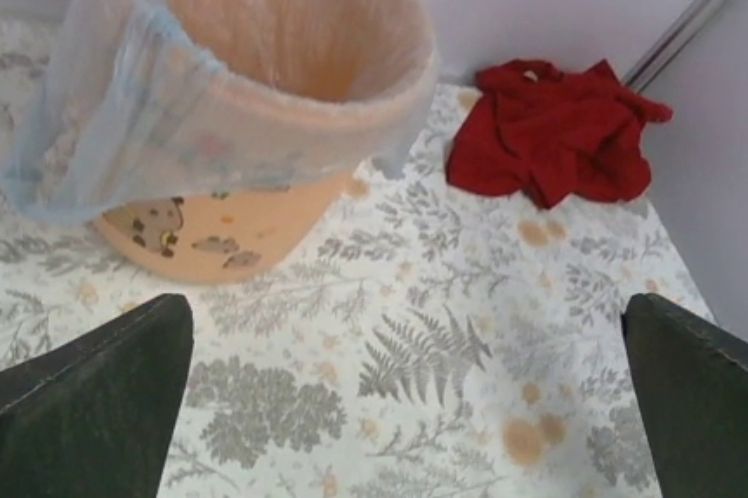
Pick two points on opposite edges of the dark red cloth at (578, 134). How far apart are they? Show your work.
Actual size ≈ 22.0 cm
Edge pixels: (471, 113), (639, 147)
Size in pixels = sqrt((639 - 471)^2 + (147 - 113)^2) = 171 px
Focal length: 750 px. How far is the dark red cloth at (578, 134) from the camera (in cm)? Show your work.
Depth = focal length * actual size / size in pixels = 750 * 22.0 / 171 = 96.5 cm
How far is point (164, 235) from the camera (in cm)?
55.9
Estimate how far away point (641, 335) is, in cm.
14.2
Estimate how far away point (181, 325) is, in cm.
14.1
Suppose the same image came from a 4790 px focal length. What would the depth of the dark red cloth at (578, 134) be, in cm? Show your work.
Depth = focal length * actual size / size in pixels = 4790 * 22.0 / 171 = 616.3 cm
